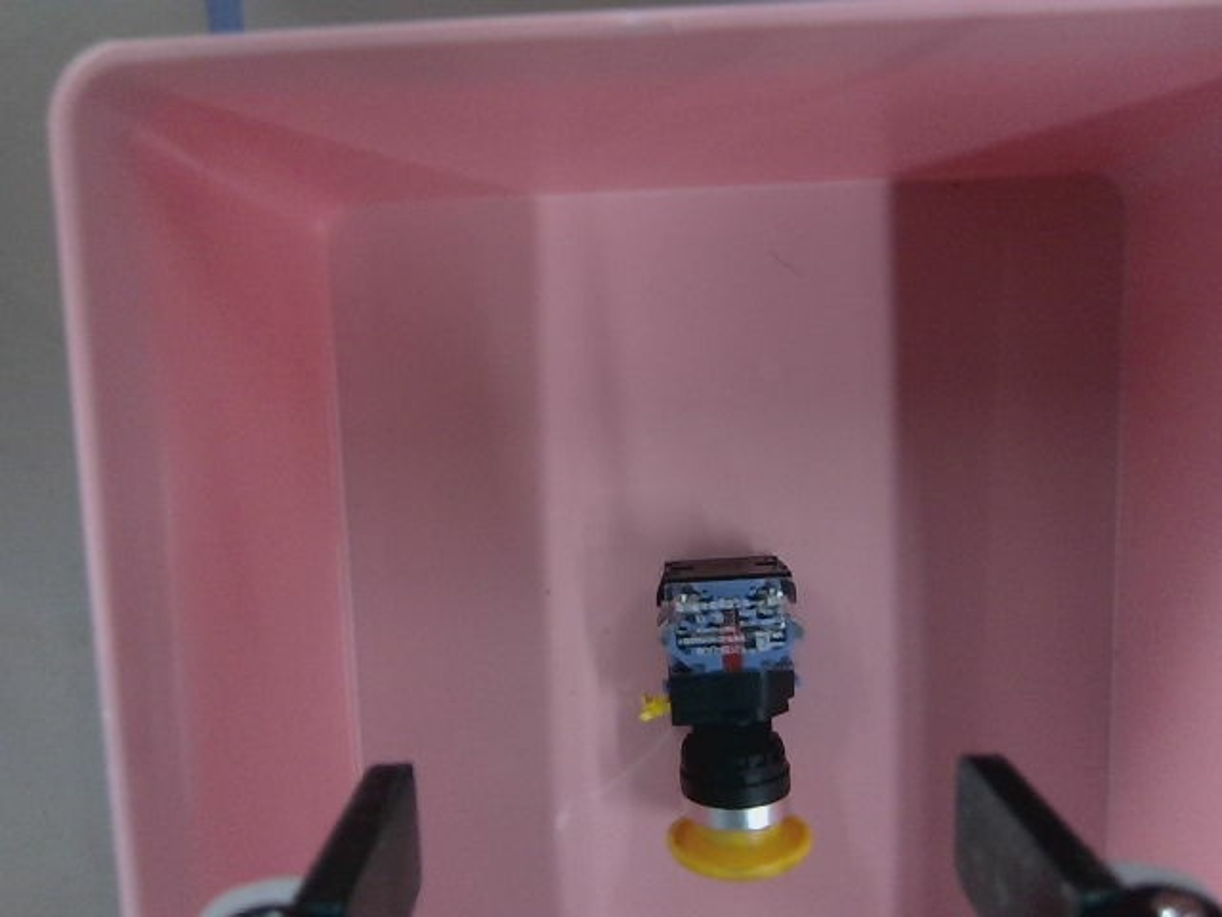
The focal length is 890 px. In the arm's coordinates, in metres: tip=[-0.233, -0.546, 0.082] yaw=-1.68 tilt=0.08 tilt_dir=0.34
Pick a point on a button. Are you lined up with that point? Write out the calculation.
Button: at (734, 717)
Going straight down, the gripper lands at: (673, 692)
Gap right in the picture ≈ 0.014 m
Gap up in the picture ≈ -0.007 m
Picture right, in the arm's axes = (cos(yaw), sin(yaw)) = (cos(-1.68), sin(-1.68)) = (-0.109, -0.994)
Picture up, in the arm's axes = (-sin(yaw), cos(yaw)) = (0.994, -0.109)
Move = gap right · picture right + gap up · picture up = 0.014 · (-0.109, -0.994) + (-0.007) · (0.994, -0.109) = (-0.008, -0.013) m
New position = tip + move = (-0.233, -0.546) + (-0.008, -0.013) = (-0.241, -0.559) m
Length of the move = √((-0.008)² + (-0.013)²) = 0.015 m
Lined up (within 0.02 m)? 0.015 < 0.02, so yes
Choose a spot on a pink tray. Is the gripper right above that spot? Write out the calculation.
Pink tray: at (96, 476)
Going straight down, the gripper lands at: (673, 692)
Gap right in the picture ≈ -0.104 m
Gap up in the picture ≈ 0.057 m
Picture right, in the arm's axes = (cos(yaw), sin(yaw)) = (cos(-1.68), sin(-1.68)) = (-0.109, -0.994)
Picture up, in the arm's axes = (-sin(yaw), cos(yaw)) = (0.994, -0.109)
Move = gap right · picture right + gap up · picture up = -0.104 · (-0.109, -0.994) + 0.057 · (0.994, -0.109) = (0.068, 0.097) m
New position = tip + move = (-0.233, -0.546) + (0.068, 0.097) = (-0.165, -0.449) m
Length of the move = √(0.068² + 0.097²) = 0.118 m
Lined up (within 0.02 m)? 0.118 ≥ 0.02, so no
